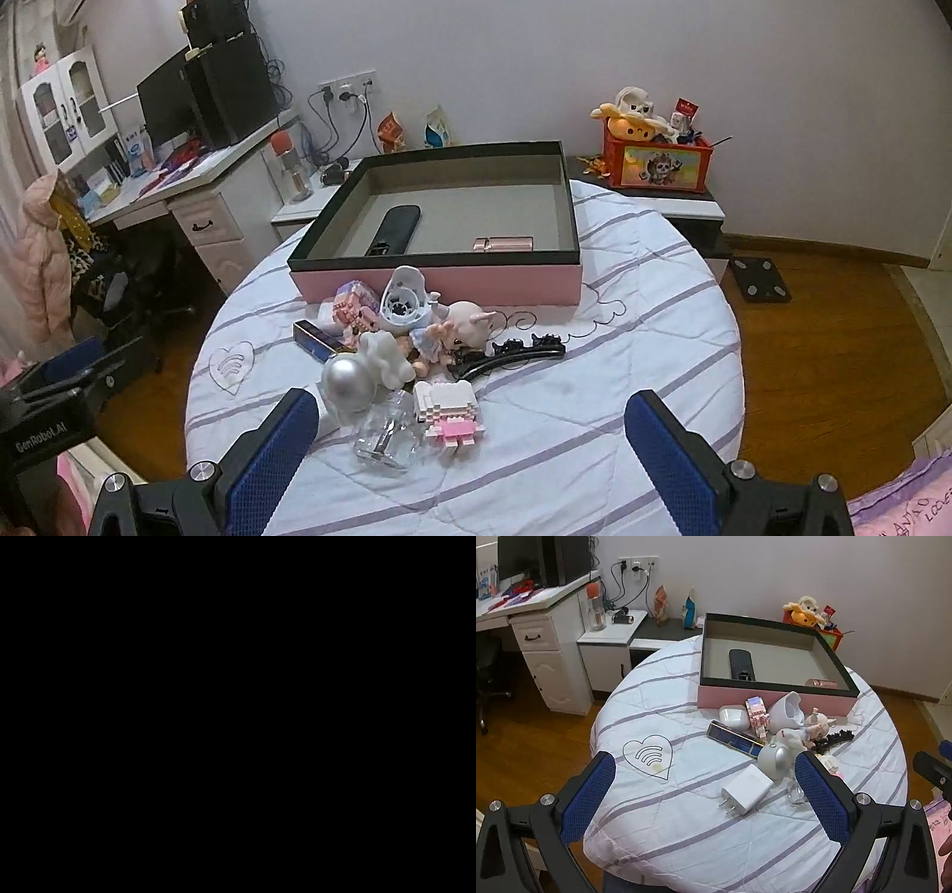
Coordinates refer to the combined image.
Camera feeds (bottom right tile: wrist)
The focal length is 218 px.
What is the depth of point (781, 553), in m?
0.984
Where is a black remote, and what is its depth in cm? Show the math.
Location: (741, 665)
Edge pixels: (729, 667), (752, 663)
Size in the image = √((752 - 729)² + (667 - 663)²) = 23 px
Real size ≈ 4.6 cm
Depth = focal length × real size / size in the image = 218 × 4.6 / 23 = 43.6 cm
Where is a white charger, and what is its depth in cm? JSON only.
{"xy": [746, 789], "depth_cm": 22.4}
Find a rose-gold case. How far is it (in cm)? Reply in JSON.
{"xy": [821, 682], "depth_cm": 33.0}
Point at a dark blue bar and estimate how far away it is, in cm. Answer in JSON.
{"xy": [736, 739], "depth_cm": 28.2}
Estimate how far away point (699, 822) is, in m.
0.206
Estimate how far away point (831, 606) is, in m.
1.145
